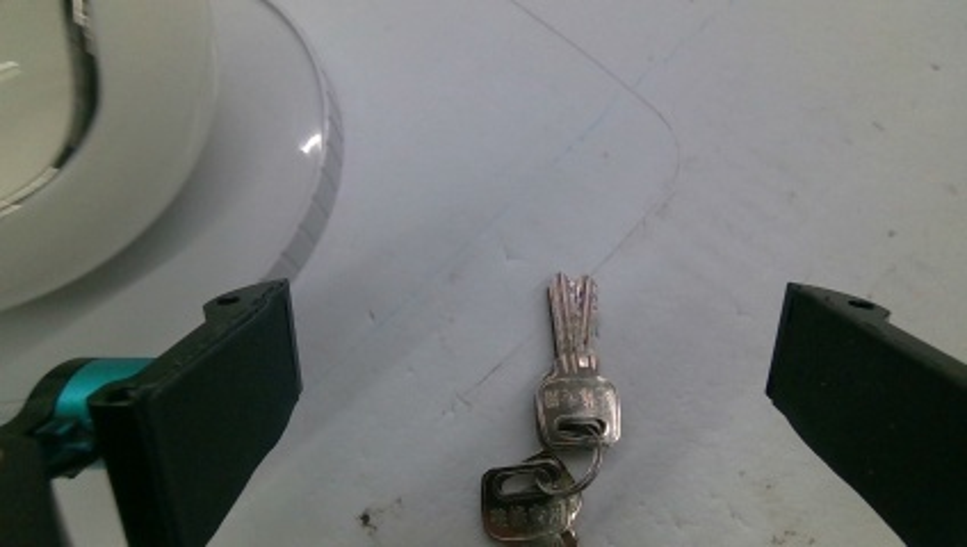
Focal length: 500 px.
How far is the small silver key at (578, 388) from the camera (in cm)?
15.5
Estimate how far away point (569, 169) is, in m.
0.18
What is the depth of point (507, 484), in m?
0.14
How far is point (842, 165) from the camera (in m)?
0.18
